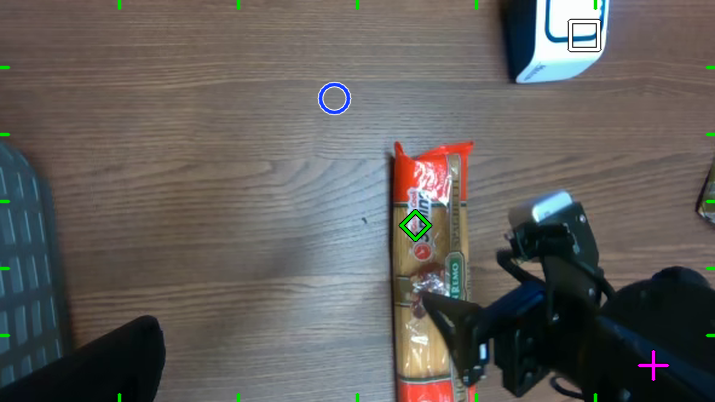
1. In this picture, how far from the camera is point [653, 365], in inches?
2.8 in.
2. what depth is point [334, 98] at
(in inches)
17.3 in.
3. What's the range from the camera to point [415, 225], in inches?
16.1 in.
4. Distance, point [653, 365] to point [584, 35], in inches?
17.8 in.
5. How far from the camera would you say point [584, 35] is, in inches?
16.5 in.
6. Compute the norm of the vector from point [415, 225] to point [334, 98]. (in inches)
6.6 in.
